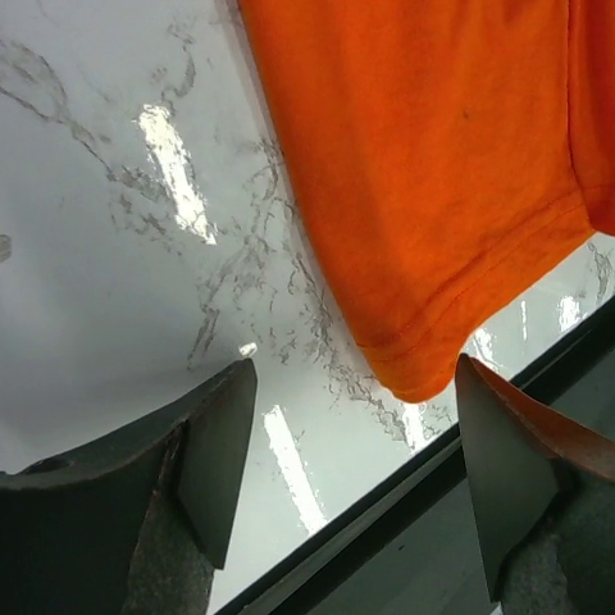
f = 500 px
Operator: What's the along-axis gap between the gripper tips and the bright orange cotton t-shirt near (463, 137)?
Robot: 7.4 cm.
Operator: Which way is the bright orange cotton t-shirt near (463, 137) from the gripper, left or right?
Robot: Right.
